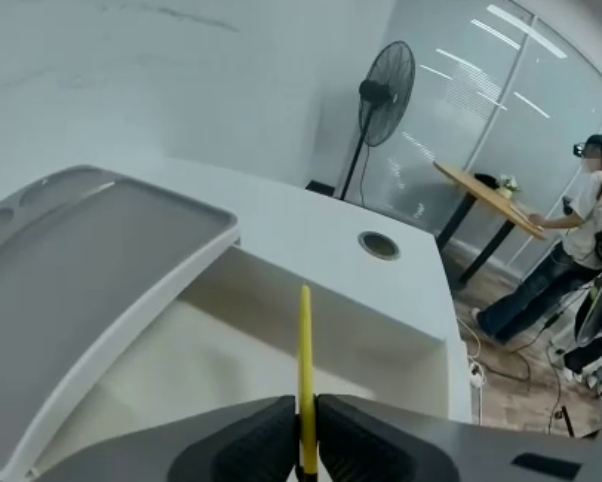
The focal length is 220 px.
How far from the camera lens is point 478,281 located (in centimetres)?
160.5

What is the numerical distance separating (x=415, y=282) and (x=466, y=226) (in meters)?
2.048

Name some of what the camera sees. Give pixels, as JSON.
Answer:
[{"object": "open white box", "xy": [409, 319]}, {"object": "thin yellow stick", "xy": [307, 356]}]

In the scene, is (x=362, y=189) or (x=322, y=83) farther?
(x=362, y=189)

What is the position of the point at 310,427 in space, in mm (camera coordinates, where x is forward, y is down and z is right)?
(79, 83, 4)

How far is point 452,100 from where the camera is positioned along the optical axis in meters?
1.454

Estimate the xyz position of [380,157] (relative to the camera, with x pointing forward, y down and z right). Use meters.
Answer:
(1.823, -0.708, 0.650)

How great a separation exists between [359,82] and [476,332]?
1.958 m

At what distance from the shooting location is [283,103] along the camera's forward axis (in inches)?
38.72

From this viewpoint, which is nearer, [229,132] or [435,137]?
[229,132]

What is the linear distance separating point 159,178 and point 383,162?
1.821 metres

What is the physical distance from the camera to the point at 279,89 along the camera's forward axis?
88.6cm

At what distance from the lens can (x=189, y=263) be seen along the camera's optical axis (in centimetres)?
12.3

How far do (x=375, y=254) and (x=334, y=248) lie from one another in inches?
2.47

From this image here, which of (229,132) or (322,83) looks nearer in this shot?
(229,132)

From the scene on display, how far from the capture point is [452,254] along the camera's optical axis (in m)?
1.786

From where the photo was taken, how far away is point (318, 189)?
207.2cm

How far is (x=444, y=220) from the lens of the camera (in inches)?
75.38
